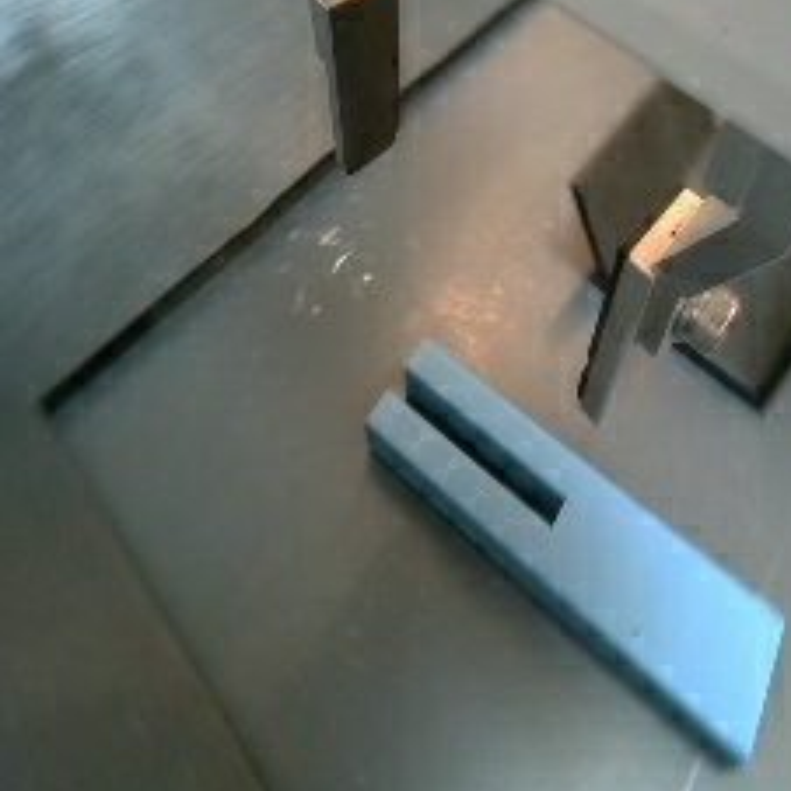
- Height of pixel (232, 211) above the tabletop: 1.5 cm
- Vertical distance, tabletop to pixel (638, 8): 16.2 cm
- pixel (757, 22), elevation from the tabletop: 16.6 cm
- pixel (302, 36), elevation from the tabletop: 4.2 cm
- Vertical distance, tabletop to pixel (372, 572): 0.0 cm
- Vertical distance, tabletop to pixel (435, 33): 1.8 cm
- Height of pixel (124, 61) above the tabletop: 6.1 cm
